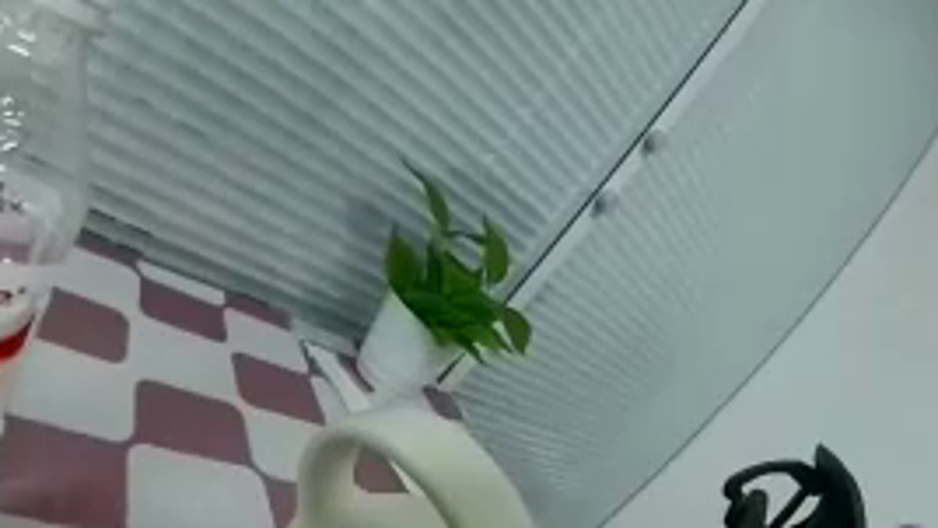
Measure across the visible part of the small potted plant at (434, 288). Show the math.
True size ≈ 14.3 cm
Endpoints: (387, 277), (512, 308)
Apparent size = √((512 - 387)² + (308 - 277)²) = 129 px
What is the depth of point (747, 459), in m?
1.35
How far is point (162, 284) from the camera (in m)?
0.46
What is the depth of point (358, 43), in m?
0.47
